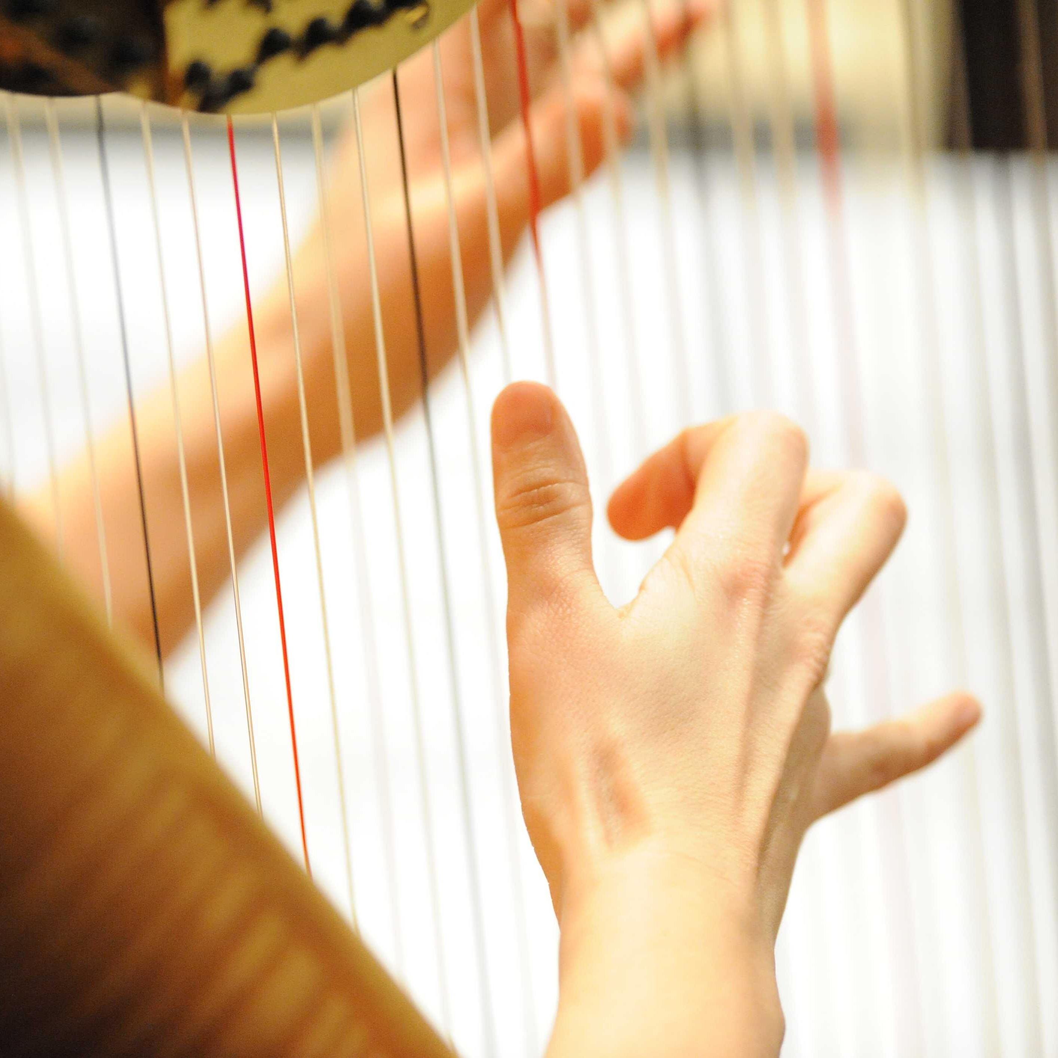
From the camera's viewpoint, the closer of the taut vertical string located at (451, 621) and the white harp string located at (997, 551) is the taut vertical string.
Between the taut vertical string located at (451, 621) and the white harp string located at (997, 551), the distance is 24.9 cm.
